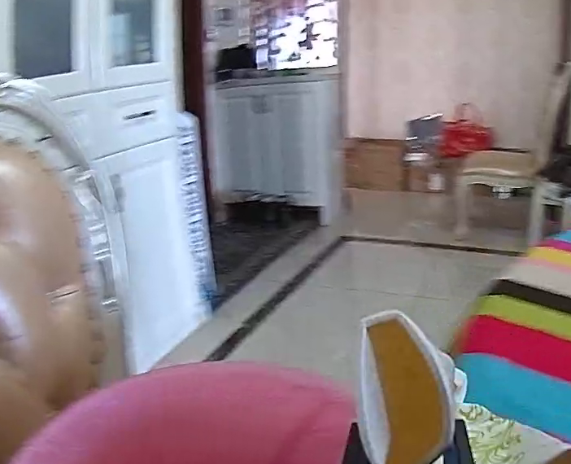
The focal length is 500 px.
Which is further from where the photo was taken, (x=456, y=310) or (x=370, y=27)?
(x=370, y=27)

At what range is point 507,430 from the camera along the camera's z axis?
0.114 metres

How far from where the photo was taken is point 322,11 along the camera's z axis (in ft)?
10.462

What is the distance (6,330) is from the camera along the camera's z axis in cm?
46.8

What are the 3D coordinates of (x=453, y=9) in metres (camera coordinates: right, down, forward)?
(1.251, -1.877, 3.682)

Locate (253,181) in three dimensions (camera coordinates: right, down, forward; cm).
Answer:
(-22.6, -34.4, 344.4)

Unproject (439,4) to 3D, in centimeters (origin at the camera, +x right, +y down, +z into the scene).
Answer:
(114.6, -192.6, 372.4)

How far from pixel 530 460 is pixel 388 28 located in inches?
171.25

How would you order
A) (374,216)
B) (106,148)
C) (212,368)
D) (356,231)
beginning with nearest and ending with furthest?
1. (212,368)
2. (106,148)
3. (356,231)
4. (374,216)

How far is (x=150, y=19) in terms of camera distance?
1651 millimetres

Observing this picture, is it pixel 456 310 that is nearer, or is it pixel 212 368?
pixel 212 368

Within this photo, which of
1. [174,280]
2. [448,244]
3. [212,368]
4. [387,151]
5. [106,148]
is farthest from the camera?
[387,151]

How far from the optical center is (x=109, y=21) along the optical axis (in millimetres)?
1477

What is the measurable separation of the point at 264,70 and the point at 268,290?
1.640 m

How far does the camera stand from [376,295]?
2253mm

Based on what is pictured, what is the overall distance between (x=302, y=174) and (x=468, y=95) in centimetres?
163.1

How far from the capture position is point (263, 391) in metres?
0.307

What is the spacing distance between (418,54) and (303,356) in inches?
120.36

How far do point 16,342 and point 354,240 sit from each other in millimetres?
2606

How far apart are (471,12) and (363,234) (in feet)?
6.977

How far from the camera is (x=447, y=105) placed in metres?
3.927

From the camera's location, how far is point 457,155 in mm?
3730

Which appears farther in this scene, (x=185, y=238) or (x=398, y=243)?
(x=398, y=243)
